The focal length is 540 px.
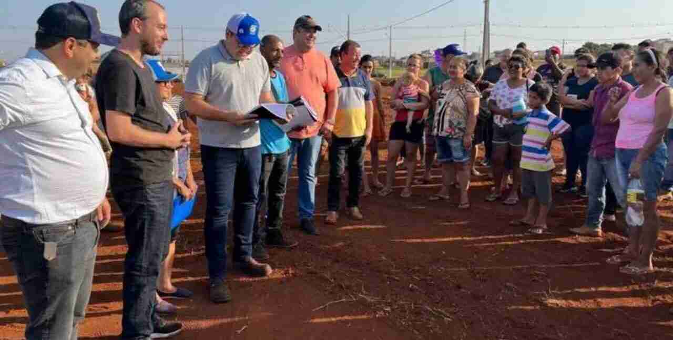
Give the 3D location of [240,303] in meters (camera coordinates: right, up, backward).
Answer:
(-0.73, -1.01, -4.10)

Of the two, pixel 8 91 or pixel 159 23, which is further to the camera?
pixel 159 23

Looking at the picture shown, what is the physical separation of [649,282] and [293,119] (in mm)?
3363

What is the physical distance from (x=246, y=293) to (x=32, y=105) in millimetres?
2509

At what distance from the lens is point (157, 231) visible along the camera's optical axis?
306cm

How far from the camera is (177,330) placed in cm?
364

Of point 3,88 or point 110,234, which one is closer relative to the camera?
point 3,88

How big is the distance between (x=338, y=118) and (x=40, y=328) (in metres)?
4.01

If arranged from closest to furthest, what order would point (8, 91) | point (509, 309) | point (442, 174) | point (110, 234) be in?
point (8, 91) → point (509, 309) → point (110, 234) → point (442, 174)

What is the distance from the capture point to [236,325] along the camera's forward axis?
12.4 ft

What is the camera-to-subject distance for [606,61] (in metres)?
5.39

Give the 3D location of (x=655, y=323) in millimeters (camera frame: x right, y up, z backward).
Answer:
(2285, -1104, -3889)

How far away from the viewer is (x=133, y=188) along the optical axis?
2.96 meters

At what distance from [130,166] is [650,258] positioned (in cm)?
432

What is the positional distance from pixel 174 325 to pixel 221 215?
845mm

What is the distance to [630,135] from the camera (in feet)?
15.6

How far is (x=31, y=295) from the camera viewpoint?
2354 mm

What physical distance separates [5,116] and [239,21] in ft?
6.65

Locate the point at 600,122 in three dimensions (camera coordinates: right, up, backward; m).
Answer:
(2.62, 0.47, -5.38)

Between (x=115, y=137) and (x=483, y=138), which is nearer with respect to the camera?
(x=115, y=137)

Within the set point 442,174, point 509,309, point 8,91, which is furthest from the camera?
point 442,174

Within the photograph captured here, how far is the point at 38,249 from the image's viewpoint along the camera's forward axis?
2.29 meters

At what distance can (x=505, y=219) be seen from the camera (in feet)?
20.6
